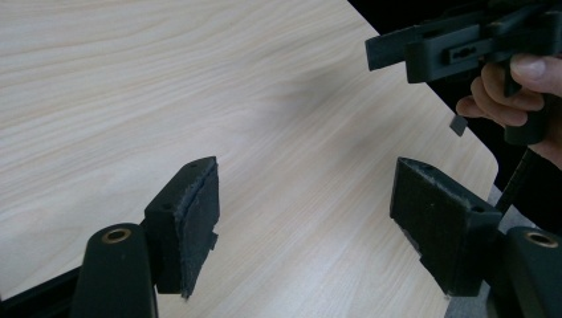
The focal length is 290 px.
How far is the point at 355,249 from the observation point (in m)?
0.245

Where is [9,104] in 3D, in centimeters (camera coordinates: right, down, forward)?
(-17.5, -3.6, 18.5)

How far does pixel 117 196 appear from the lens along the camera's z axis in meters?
0.186

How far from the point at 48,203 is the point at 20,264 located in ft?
0.112

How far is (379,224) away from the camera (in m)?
0.269

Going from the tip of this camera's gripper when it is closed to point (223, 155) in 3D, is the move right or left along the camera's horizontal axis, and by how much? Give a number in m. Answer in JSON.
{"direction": "left", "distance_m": 0.056}

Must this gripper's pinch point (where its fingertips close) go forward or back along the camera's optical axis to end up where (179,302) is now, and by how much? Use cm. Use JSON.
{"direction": "forward", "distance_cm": 6.0}

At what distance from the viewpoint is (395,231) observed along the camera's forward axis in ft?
0.894

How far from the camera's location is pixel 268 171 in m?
0.244

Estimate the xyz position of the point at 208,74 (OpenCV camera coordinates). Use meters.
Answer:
(-0.067, -0.078, 0.265)

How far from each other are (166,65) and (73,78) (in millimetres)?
70

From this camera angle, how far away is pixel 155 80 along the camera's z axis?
238 millimetres

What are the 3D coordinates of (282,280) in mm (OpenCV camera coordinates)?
(1, 87, 206)

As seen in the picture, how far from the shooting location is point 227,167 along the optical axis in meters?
0.229

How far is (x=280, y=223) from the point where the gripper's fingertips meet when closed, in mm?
121

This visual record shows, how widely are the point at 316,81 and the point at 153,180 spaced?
0.208m

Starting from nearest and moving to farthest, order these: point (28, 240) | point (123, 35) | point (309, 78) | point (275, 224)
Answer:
1. point (28, 240)
2. point (275, 224)
3. point (123, 35)
4. point (309, 78)

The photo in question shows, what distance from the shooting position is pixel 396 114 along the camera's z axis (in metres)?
0.364

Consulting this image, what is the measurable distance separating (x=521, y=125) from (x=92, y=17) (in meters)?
0.360

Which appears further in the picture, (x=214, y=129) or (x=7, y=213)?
(x=214, y=129)

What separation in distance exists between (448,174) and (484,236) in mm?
328

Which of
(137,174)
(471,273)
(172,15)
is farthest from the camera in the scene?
(172,15)

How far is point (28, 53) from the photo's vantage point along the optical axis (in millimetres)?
204

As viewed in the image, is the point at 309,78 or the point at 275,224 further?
the point at 309,78

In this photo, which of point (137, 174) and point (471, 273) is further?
point (137, 174)

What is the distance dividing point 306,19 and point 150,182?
296 mm

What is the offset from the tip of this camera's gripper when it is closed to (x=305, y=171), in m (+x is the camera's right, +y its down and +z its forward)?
(0.012, 0.004, 0.147)
